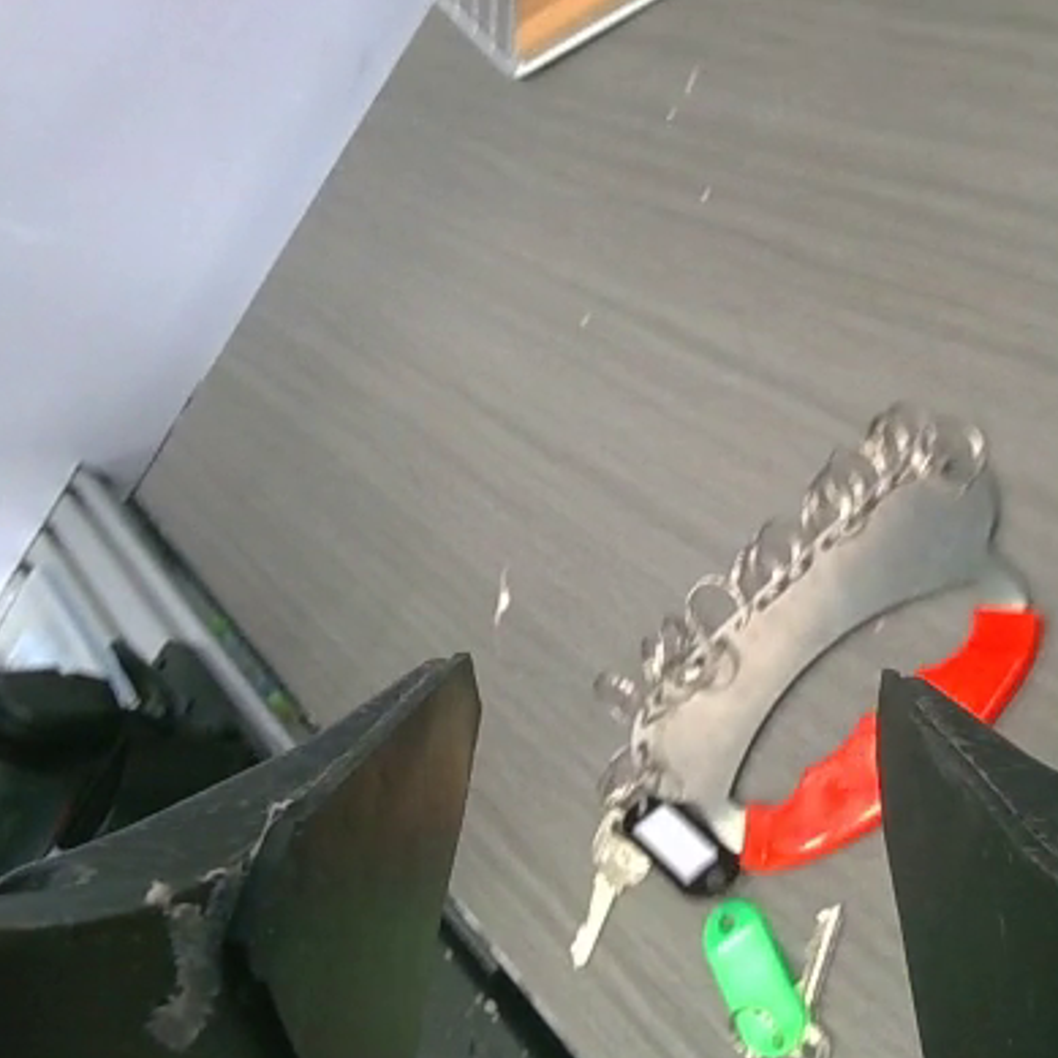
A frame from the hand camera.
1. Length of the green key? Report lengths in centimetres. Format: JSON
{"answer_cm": 4.8}
